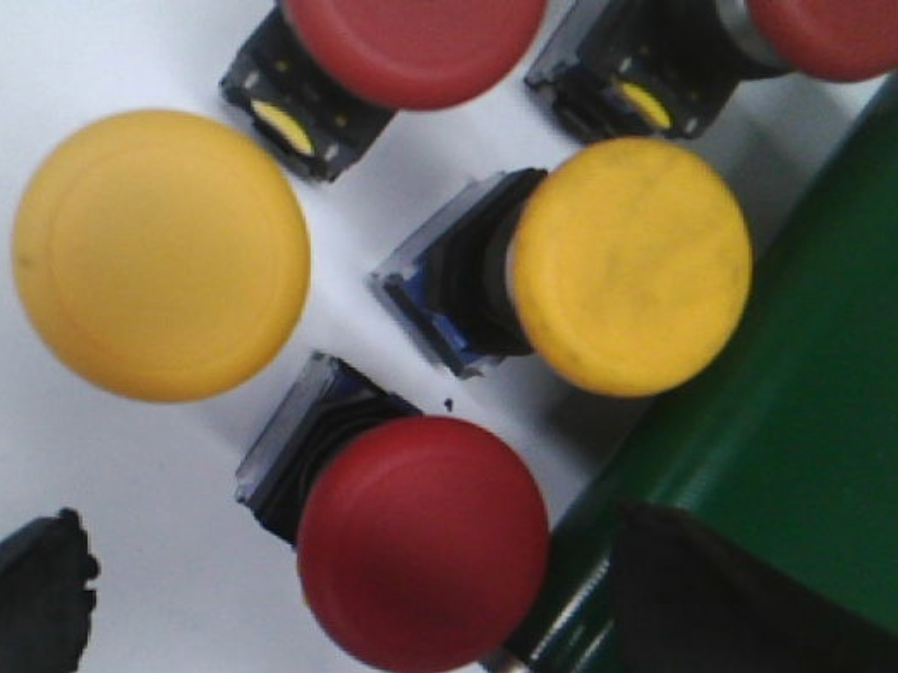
> With the gripper opened to 0.08 meters, will the yellow button at (x=163, y=249) fit between the fingers?
1. Yes
2. No
1
> Find the distance between the yellow button at (x=163, y=249) and the large red button at (x=831, y=38).
1. 0.106 meters
2. 0.233 meters
3. 0.157 meters
1
> What is the distance between the camera and the yellow button at (x=163, y=249)?
1. 0.176 meters
2. 0.109 meters
2
